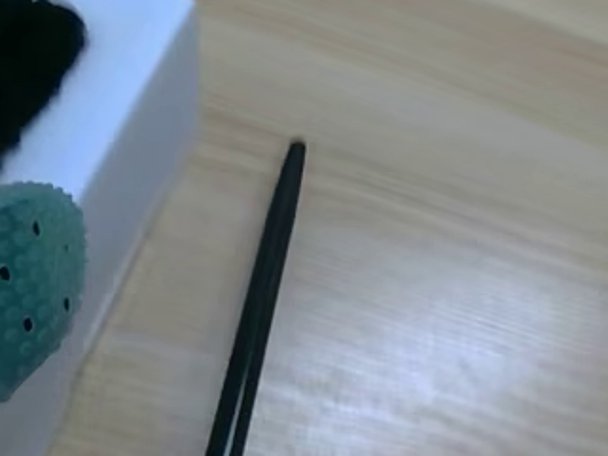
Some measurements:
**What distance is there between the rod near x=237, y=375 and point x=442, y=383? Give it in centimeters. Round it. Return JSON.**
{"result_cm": 8}

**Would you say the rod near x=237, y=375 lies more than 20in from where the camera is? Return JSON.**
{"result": false}

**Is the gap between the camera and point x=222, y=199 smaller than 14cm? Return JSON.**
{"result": false}

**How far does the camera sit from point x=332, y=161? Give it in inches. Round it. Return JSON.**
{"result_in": 13}

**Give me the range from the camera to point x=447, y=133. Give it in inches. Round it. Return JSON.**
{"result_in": 14}

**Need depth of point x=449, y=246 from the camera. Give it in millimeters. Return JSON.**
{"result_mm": 314}

